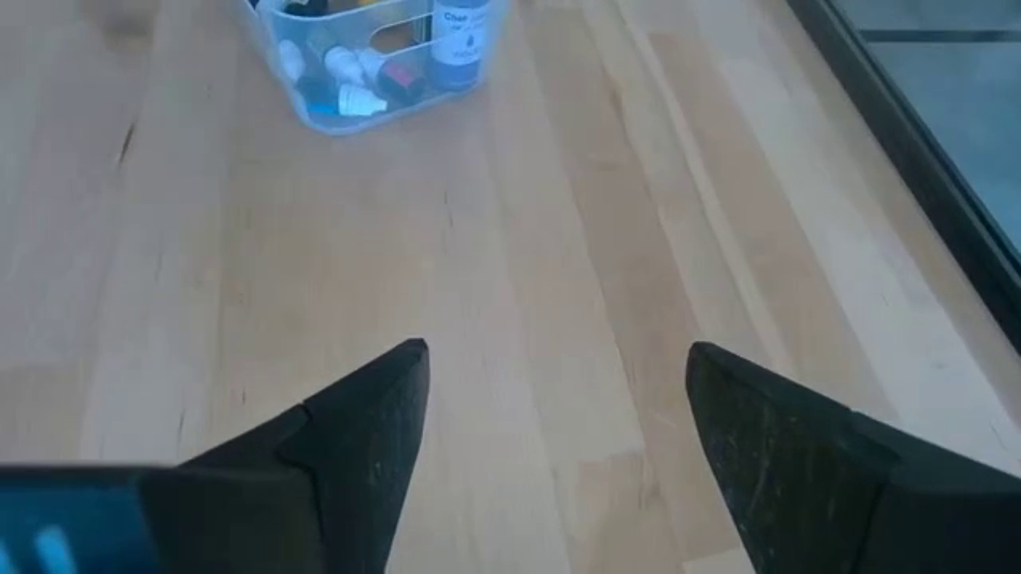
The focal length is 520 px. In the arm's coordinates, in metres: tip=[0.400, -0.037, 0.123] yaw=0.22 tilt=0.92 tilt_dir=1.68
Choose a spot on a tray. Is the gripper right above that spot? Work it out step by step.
Tray: pixel (375, 58)
Going straight down, the gripper lands at: (491, 491)
Offset right in the picture ≈ -0.071 m
Offset up in the picture ≈ 0.199 m
Picture right, in the arm's axes = (cos(yaw), sin(yaw)) = (cos(0.22), sin(0.22)) = (0.976, 0.218)
Picture up, in the arm's axes = (-sin(yaw), cos(yaw)) = (-0.218, 0.976)
Move = offset right × picture right + offset up × picture up = -0.071 × (0.976, 0.218) + 0.199 × (-0.218, 0.976) = (-0.113, 0.179) m
New position = tip + move = (0.400, -0.037) + (-0.113, 0.179) = (0.287, 0.142) m
Length of the move = √((-0.113)² + 0.179²) = 0.212 m
Lined up (within 0.02 m)? 0.212 ≥ 0.02, so no
